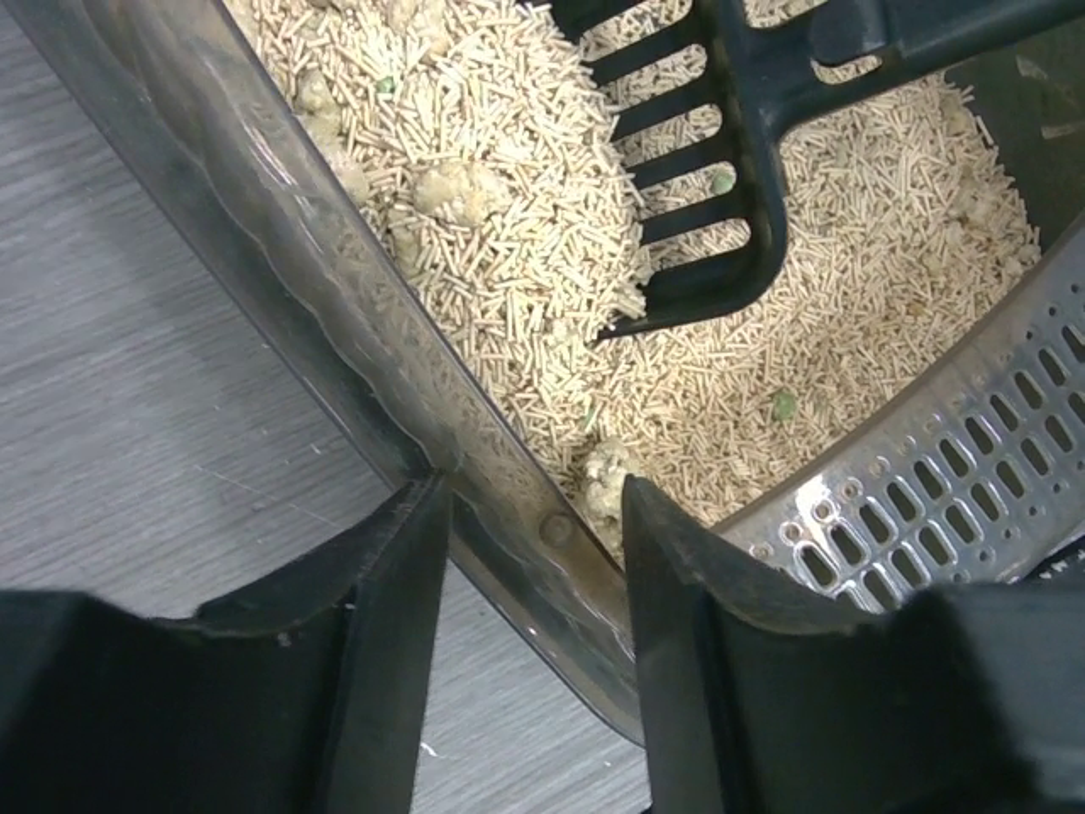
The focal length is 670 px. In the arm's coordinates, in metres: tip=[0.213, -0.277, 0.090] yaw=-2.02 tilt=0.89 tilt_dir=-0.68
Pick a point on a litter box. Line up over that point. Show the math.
Litter box: at (958, 484)
Spot straight below the gripper: (533, 485)
Gap right in the picture ≈ 0.117 m
Gap up in the picture ≈ -0.003 m
Picture right, in the arm's axes = (cos(yaw), sin(yaw)) = (cos(-2.02), sin(-2.02)) = (-0.434, -0.901)
Picture up, in the arm's axes = (-sin(yaw), cos(yaw)) = (0.901, -0.434)
Move = gap right * picture right + gap up * picture up = 0.117 * (-0.434, -0.901) + (-0.003) * (0.901, -0.434) = (-0.053, -0.104) m
Goal = tip + move = (0.213, -0.277) + (-0.053, -0.104) = (0.160, -0.381) m
Distance to move = sqrt((-0.053)^2 + (-0.104)^2) = 0.117 m
Lined up to begin with (within 0.02 m)? 0.117 >= 0.02, so no
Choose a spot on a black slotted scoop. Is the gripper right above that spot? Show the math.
Black slotted scoop: at (758, 77)
Spot straight below the gripper: (533, 485)
Gap right in the picture ≈ 0.050 m
Gap up in the picture ≈ 0.094 m
Picture right, in the arm's axes = (cos(yaw), sin(yaw)) = (cos(-2.02), sin(-2.02)) = (-0.434, -0.901)
Picture up, in the arm's axes = (-sin(yaw), cos(yaw)) = (0.901, -0.434)
Move = gap right * picture right + gap up * picture up = 0.050 * (-0.434, -0.901) + 0.094 * (0.901, -0.434) = (0.063, -0.086) m
Goal = tip + move = (0.213, -0.277) + (0.063, -0.086) = (0.276, -0.363) m
Distance to move = sqrt(0.063^2 + (-0.086)^2) = 0.107 m
Lined up (within 0.02 m)? 0.107 >= 0.02, so no
